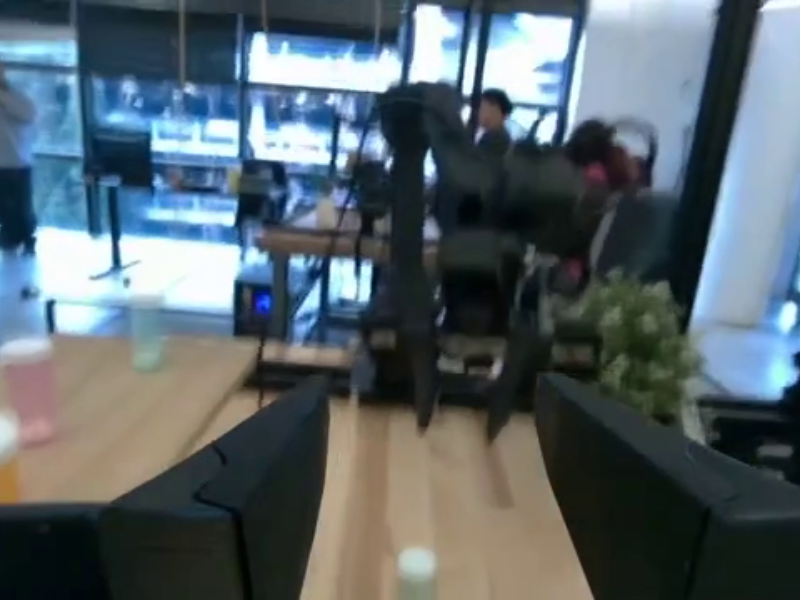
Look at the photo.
**Roughly how long would you say the pink bottle seen at (27, 355) is?
A) 26 mm
B) 41 mm
C) 65 mm**
C)

